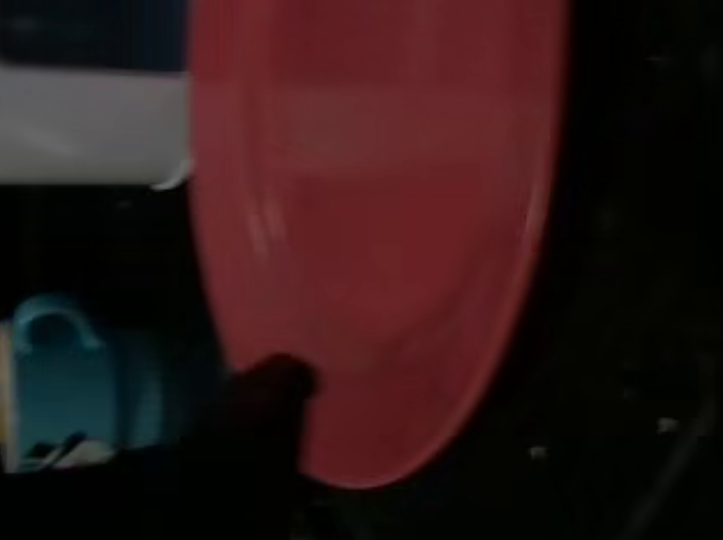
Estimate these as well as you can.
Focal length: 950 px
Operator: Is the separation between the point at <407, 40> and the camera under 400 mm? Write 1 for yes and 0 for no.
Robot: 1
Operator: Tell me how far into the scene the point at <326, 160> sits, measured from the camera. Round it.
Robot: 28 cm
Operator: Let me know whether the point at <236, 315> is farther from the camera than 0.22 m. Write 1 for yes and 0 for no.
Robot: 1
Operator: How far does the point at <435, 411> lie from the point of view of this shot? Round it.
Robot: 20 cm
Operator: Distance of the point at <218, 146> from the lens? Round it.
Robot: 34 cm
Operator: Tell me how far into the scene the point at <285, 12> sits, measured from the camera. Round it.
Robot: 30 cm
